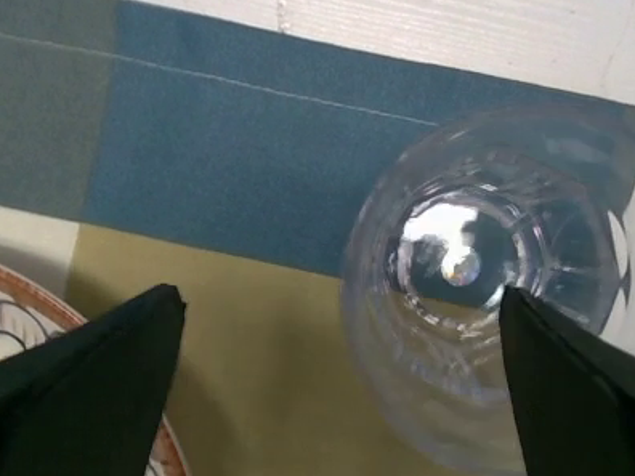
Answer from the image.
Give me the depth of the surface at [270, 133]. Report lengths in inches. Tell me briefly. 8.8 in, roughly.
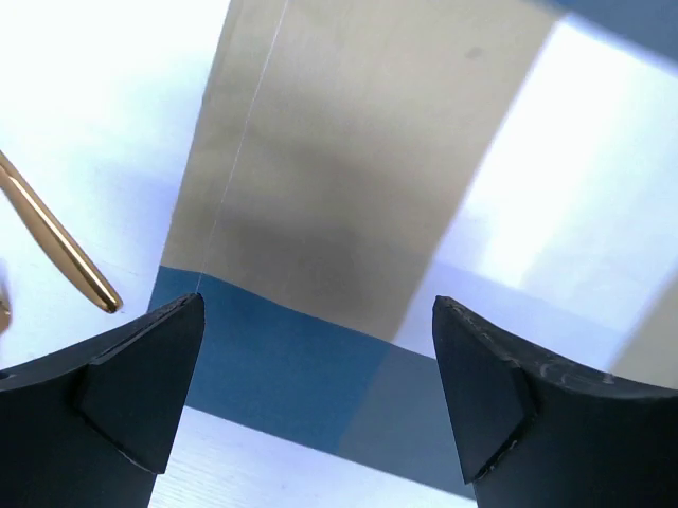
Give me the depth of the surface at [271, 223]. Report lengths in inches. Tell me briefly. 9.4 in, roughly.
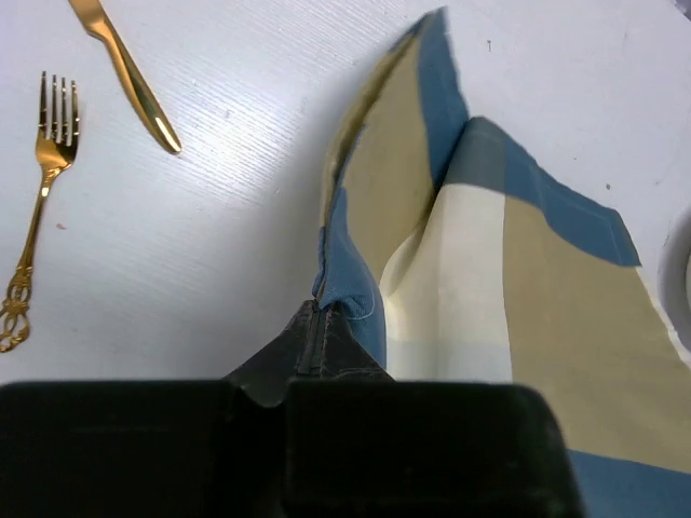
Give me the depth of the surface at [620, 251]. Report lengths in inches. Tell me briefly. 17.6 in, roughly.
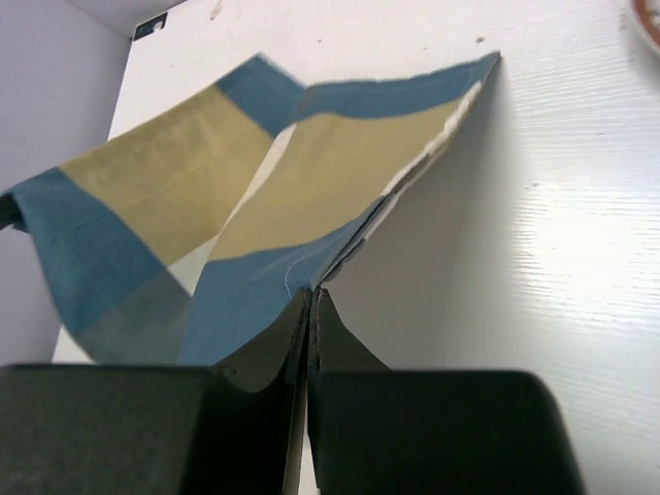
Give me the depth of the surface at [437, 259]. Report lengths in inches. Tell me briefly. 14.2 in, roughly.
